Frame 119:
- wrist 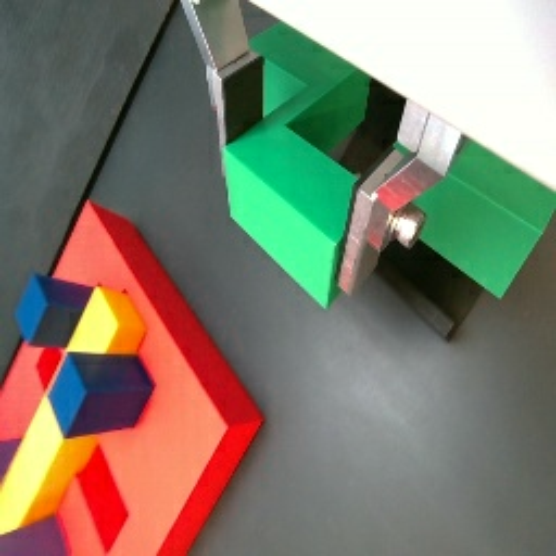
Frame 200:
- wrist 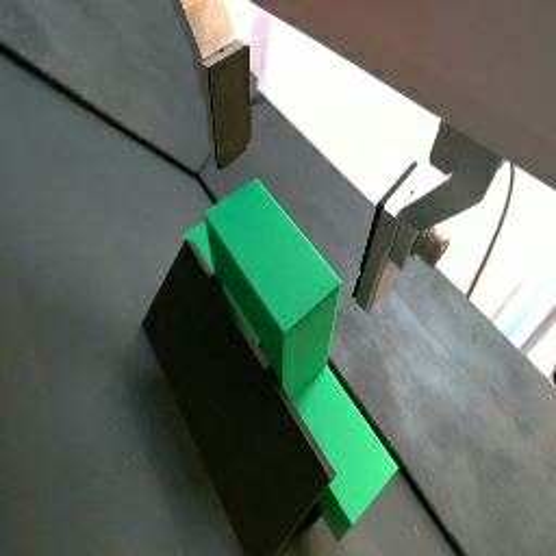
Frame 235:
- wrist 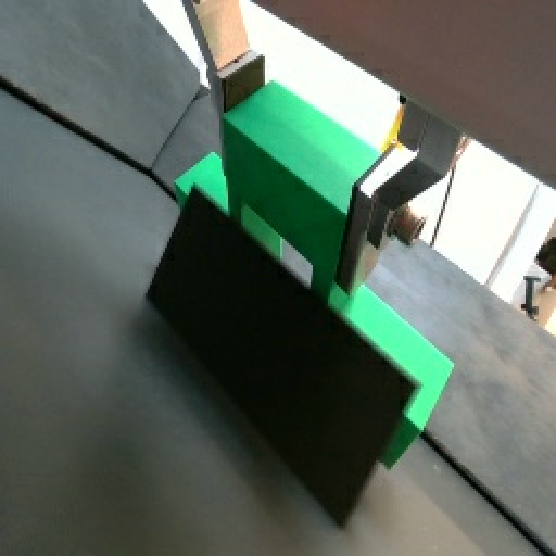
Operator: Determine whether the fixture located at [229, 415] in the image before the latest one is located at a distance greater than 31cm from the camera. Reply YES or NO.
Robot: NO
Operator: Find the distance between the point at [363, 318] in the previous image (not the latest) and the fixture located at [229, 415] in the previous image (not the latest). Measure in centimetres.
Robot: It comes to 28cm.
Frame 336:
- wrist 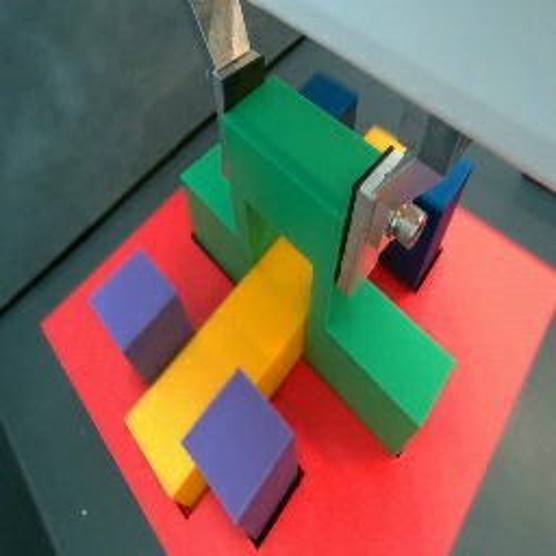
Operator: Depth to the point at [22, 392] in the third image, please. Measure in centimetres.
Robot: About 8cm.
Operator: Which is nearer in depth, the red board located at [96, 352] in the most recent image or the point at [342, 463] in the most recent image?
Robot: The closer one is the point at [342, 463] in the most recent image.
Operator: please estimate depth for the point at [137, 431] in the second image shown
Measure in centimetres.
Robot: It's roughly 15cm from the lens.
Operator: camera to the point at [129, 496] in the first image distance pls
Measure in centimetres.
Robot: 26cm.
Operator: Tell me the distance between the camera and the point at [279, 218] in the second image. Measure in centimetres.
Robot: It's 15cm away.
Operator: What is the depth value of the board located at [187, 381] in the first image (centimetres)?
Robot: It's roughly 25cm from the lens.
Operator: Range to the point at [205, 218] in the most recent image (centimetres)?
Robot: I'd say 21cm.
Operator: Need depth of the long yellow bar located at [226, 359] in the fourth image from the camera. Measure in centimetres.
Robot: I'd say 16cm.
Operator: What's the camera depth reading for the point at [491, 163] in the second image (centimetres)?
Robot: That's 8cm.
